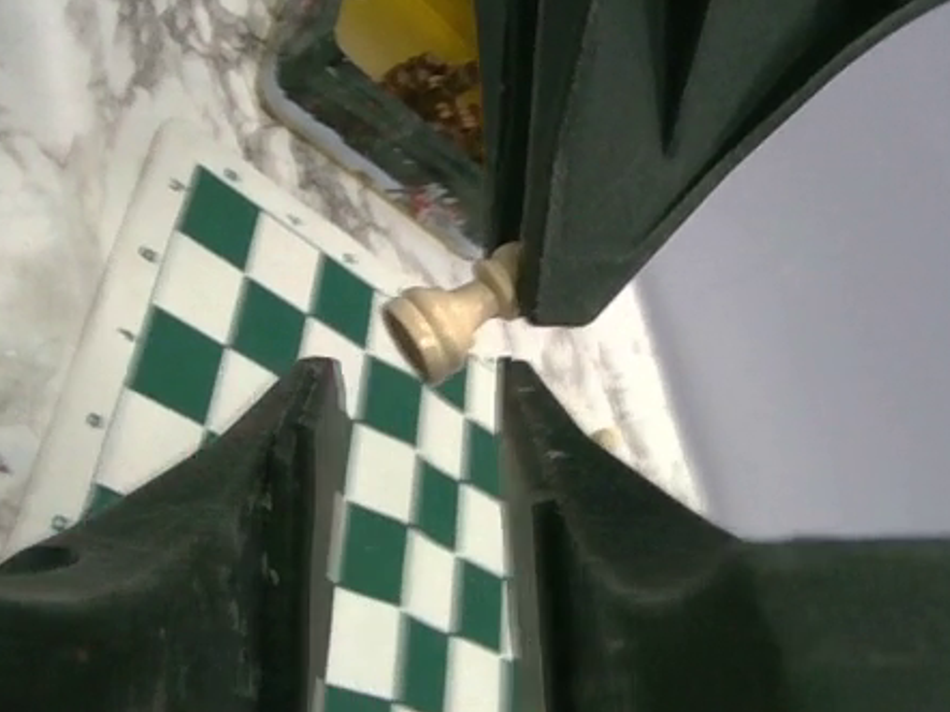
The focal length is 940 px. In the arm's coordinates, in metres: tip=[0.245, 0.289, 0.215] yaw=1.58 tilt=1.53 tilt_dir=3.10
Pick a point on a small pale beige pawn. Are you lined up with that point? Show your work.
Small pale beige pawn: at (435, 317)
Going straight down, the gripper lands at: (417, 377)
Offset right in the picture ≈ -0.004 m
Offset up in the picture ≈ 0.007 m
Picture right, in the arm's axes = (cos(yaw), sin(yaw)) = (cos(1.58), sin(1.58)) = (-0.009, 1.000)
Picture up, in the arm's axes = (-sin(yaw), cos(yaw)) = (-1.000, -0.009)
Move = offset right × picture right + offset up × picture up = -0.004 × (-0.009, 1.000) + 0.007 × (-1.000, -0.009) = (-0.007, -0.004) m
Goal = tip + move = (0.245, 0.289) + (-0.007, -0.004) = (0.238, 0.285) m
Distance to move = √((-0.007)² + (-0.004)²) = 0.008 m
Lined up (within 0.02 m)? 0.008 < 0.02, so yes
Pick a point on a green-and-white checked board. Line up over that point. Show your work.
Green-and-white checked board: at (246, 291)
Going straight down, the gripper lands at: (417, 377)
Offset right in the picture ≈ 0.100 m, ignoring height (the point only appears left of the landing spot because of the viewpoint)
Offset up in the picture ≈ 0.152 m
Picture right, in the arm's axes = (cos(yaw), sin(yaw)) = (cos(1.58), sin(1.58)) = (-0.009, 1.000)
Picture up, in the arm's axes = (-sin(yaw), cos(yaw)) = (-1.000, -0.009)
Move = offset right × picture right + offset up × picture up = 0.100 × (-0.009, 1.000) + 0.152 × (-1.000, -0.009) = (-0.153, 0.099) m
Goal = tip + move = (0.245, 0.289) + (-0.153, 0.099) = (0.092, 0.388) m
Distance to move = √((-0.153)² + 0.099²) = 0.182 m
Already lined up (within 0.02 m)? 0.182 ≥ 0.02, so no
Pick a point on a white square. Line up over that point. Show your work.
White square: at (366, 620)
Going straight down, the gripper lands at: (417, 377)
Offset right in the picture ≈ 0.183 m, ignoring height (the point only appears left of the landing spot because of the viewpoint)
Offset up in the picture ≈ 0.032 m, ignoring height (the point only appears below the landing spot because of the viewpoint)
Picture right, in the arm's axes = (cos(yaw), sin(yaw)) = (cos(1.58), sin(1.58)) = (-0.009, 1.000)
Picture up, in the arm's axes = (-sin(yaw), cos(yaw)) = (-1.000, -0.009)
Move = offset right × picture right + offset up × picture up = 0.183 × (-0.009, 1.000) + 0.032 × (-1.000, -0.009) = (-0.034, 0.183) m
Goal = tip + move = (0.245, 0.289) + (-0.034, 0.183) = (0.211, 0.472) m
Distance to move = √((-0.034)² + 0.183²) = 0.186 m
Already lined up (within 0.02 m)? 0.186 ≥ 0.02, so no
